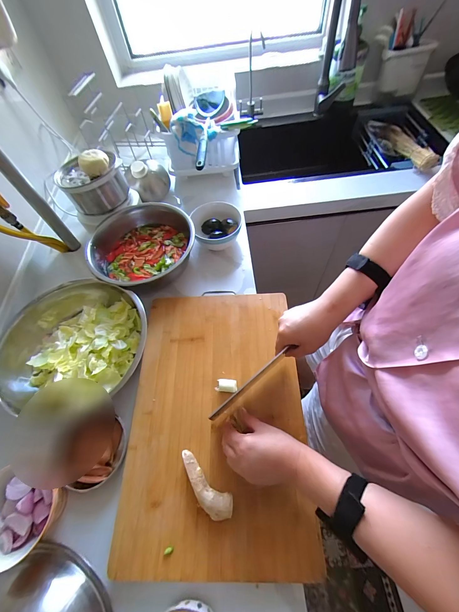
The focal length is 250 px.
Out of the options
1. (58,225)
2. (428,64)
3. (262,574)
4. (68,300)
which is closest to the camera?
(262,574)

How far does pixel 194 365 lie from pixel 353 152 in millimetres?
1326

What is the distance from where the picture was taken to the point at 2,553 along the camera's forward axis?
35.9 centimetres

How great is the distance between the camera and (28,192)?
0.565 meters

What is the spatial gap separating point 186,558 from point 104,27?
1378mm

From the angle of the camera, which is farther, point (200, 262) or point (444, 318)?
point (200, 262)

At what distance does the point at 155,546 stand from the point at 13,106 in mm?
1054

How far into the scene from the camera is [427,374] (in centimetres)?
22.2

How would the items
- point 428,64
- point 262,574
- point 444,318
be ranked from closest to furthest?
point 444,318
point 262,574
point 428,64

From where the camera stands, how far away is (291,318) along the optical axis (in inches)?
16.28

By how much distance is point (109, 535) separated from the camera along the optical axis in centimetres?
41.3

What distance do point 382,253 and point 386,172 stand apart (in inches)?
26.18

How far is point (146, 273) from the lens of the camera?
610mm

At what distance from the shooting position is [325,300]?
38.6cm

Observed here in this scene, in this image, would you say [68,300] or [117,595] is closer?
[117,595]

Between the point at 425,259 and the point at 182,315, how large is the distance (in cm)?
45.1

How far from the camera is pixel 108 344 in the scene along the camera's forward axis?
1.680 ft

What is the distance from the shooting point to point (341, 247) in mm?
1008

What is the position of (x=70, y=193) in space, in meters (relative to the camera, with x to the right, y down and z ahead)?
(-0.387, -0.273, 0.599)

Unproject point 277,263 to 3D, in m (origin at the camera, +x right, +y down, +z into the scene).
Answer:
(0.255, -0.225, 1.299)

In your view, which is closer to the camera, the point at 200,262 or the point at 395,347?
the point at 395,347

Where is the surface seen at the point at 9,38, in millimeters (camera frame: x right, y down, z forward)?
(-378, -460, 424)

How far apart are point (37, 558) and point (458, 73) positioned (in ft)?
6.198
